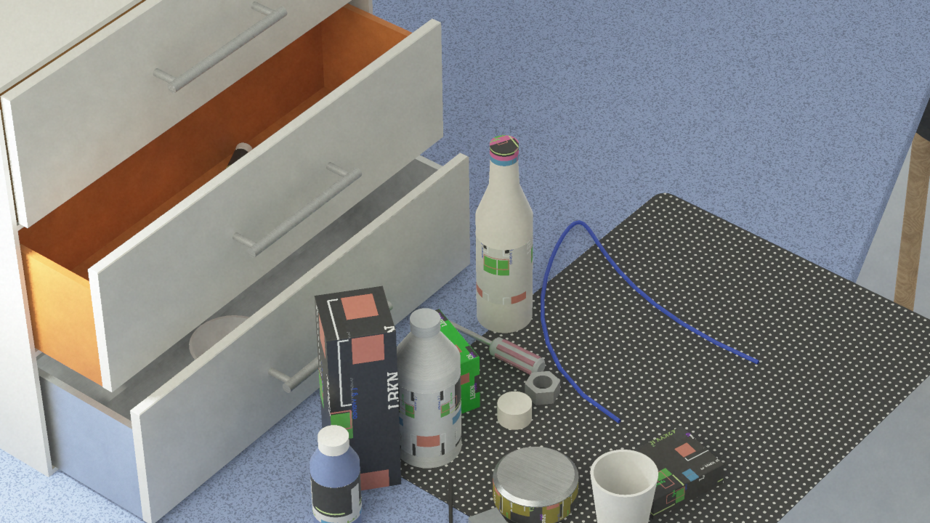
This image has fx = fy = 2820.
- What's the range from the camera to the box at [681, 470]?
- 2.80 metres.
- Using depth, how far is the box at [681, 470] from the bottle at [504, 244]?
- 0.31 metres.
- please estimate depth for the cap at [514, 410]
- 2.88 metres.
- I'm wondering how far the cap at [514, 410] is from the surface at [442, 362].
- 0.14 metres.
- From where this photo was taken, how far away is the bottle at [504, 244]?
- 2.92 metres.
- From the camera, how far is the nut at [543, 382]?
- 2.93 metres.
